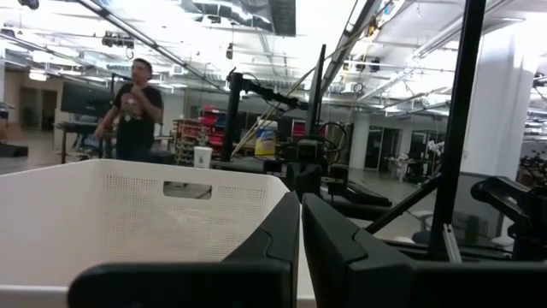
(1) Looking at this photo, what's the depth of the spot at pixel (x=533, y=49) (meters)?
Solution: Roughly 3.00 m.
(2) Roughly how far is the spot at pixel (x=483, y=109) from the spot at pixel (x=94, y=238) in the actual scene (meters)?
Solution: Roughly 3.99 m.
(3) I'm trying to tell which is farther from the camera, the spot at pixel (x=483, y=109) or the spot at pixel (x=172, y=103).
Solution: The spot at pixel (x=172, y=103).
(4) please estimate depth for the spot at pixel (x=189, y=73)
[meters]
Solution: Roughly 5.23 m.
